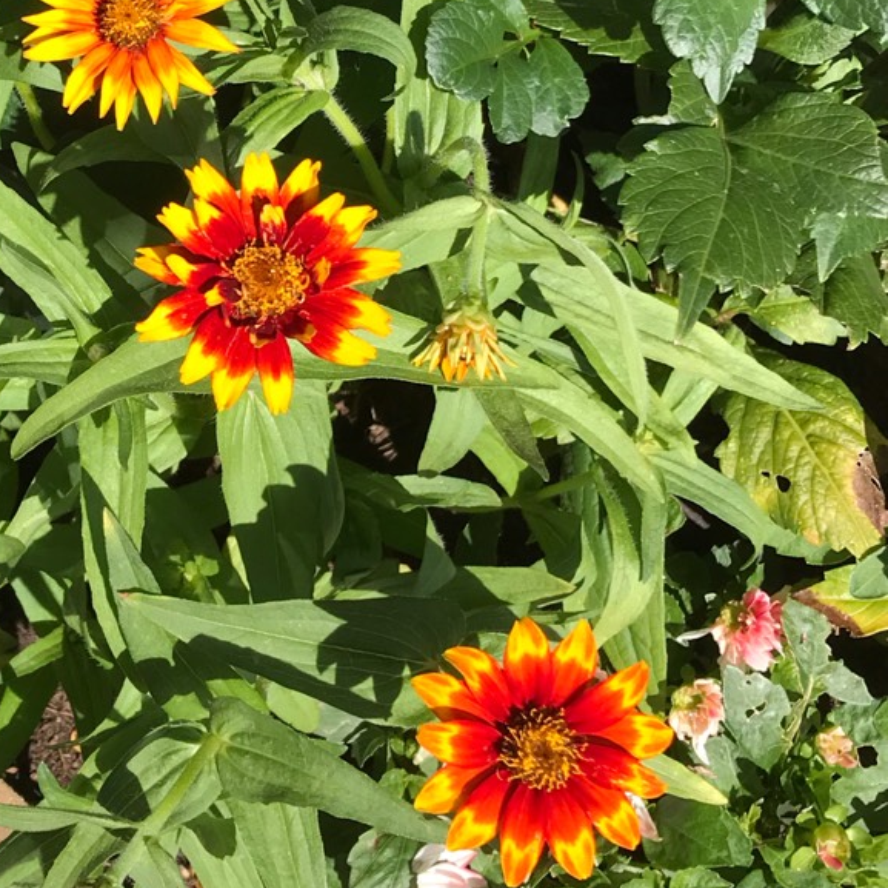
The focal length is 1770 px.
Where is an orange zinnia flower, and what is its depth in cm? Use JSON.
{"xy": [537, 751], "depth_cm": 31.5}
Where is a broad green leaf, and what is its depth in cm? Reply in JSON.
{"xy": [317, 631], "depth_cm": 33.4}
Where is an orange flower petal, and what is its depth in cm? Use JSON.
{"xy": [520, 836], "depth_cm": 30.9}
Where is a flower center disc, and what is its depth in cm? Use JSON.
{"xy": [539, 748], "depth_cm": 31.5}
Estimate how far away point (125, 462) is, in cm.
34.8
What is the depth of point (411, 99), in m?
0.367
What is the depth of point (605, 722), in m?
0.314
